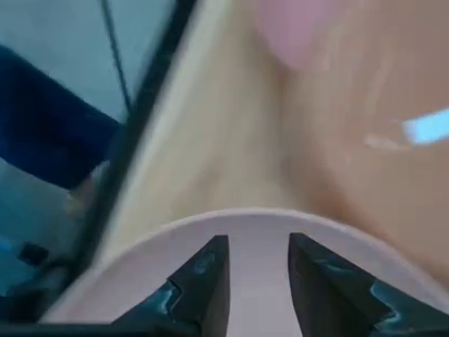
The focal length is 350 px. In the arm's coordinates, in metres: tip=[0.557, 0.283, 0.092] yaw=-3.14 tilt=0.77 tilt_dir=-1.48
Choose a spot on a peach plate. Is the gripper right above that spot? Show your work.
Peach plate: pixel (250, 245)
Going straight down, the gripper lands at: (255, 292)
Offset right in the image ≈ -0.002 m
Offset up in the image ≈ 0.024 m
Image right, in the arm's axes = (cos(yaw), sin(yaw)) = (cos(-3.14), sin(-3.14)) = (-1.000, -0.002)
Image up, in the arm's axes = (-sin(yaw), cos(yaw)) = (0.002, -1.000)
Move = offset right * image right + offset up * image up = -0.002 * (-1.000, -0.002) + 0.024 * (0.002, -1.000) = (0.002, -0.024) m
Target = tip + move = (0.557, 0.283) + (0.002, -0.024) = (0.559, 0.259) m
Distance to move = sqrt(0.002^2 + (-0.024)^2) = 0.024 m
Lined up (within 0.02 m)? 0.024 >= 0.02, so no
